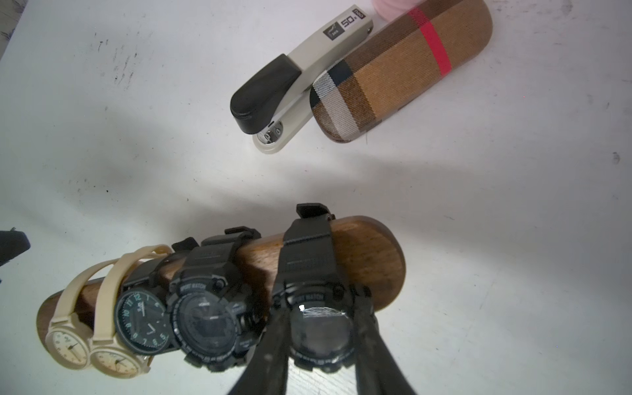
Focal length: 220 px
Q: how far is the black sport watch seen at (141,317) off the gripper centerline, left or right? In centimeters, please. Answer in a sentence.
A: I need to move sideways to line up with the black sport watch seen at (141,317), and the move is 10.4 centimeters to the left.
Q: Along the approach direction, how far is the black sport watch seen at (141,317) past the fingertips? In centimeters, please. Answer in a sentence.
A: The remaining forward travel before the fingers are even with the black sport watch seen at (141,317) is 2.3 centimeters.
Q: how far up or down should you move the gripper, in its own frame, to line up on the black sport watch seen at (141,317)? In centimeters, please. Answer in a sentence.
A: The up/down move of the end effector in its own frame that lines it up with the black sport watch seen at (141,317) is 2.9 centimeters down.
